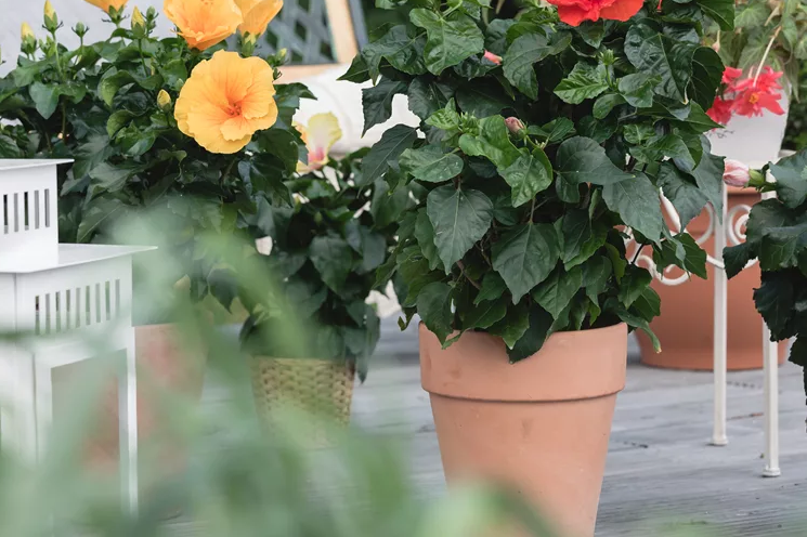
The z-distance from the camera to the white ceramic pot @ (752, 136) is 8.6 ft.
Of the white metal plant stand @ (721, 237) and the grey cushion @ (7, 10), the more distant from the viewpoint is the grey cushion.
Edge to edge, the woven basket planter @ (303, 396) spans 0.4 ft.
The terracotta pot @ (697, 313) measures 1.0 ft across.
